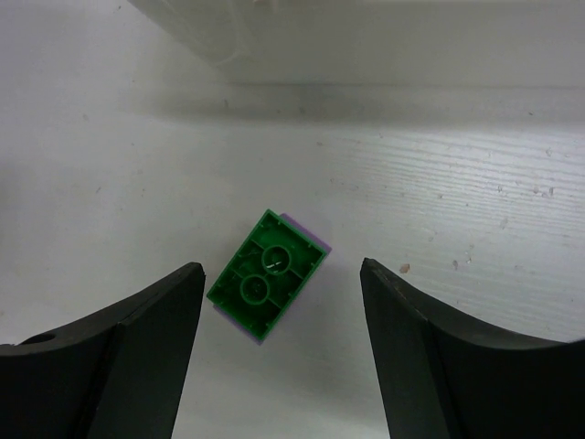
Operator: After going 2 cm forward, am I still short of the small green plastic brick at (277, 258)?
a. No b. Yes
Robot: a.
